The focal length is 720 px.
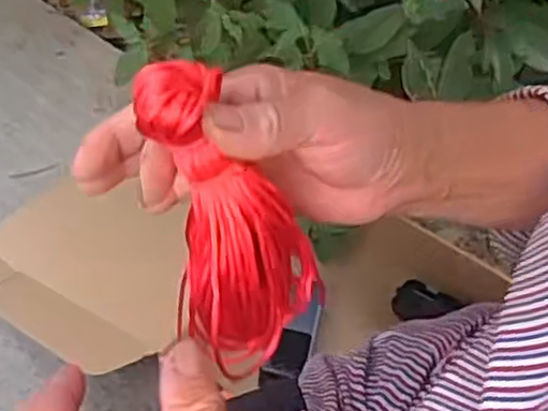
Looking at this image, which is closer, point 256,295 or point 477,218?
point 256,295

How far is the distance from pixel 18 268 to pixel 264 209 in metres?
0.68

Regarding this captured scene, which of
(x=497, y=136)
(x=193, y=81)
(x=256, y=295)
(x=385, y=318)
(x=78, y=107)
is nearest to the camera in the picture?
(x=193, y=81)

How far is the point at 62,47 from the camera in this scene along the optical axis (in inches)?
46.37

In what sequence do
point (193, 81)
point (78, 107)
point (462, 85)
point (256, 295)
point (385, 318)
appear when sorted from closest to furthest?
point (193, 81) → point (256, 295) → point (462, 85) → point (385, 318) → point (78, 107)

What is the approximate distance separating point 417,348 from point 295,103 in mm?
169

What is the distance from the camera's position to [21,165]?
100.8cm

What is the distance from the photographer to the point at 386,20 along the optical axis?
67.7 centimetres

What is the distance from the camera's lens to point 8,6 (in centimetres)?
122.2

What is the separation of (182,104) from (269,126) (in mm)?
41

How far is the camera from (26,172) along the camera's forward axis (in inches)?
39.46

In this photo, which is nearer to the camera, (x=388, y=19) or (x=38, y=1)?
(x=388, y=19)

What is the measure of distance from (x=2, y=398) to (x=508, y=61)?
662 millimetres

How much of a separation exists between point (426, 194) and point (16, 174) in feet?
2.55

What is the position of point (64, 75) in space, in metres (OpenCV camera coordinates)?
(-0.340, -0.211, 1.143)

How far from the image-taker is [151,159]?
0.30 metres

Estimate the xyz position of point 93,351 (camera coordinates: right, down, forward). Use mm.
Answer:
(-194, 157, 756)

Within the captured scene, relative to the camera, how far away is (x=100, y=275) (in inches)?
31.66

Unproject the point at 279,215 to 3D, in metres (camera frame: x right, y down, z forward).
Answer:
(0.002, 0.004, 0.306)

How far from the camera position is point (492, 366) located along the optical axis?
14.11 inches

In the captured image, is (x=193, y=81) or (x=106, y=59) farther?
(x=106, y=59)

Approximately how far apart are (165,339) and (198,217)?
1.547 feet

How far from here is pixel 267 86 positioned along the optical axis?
32.5cm
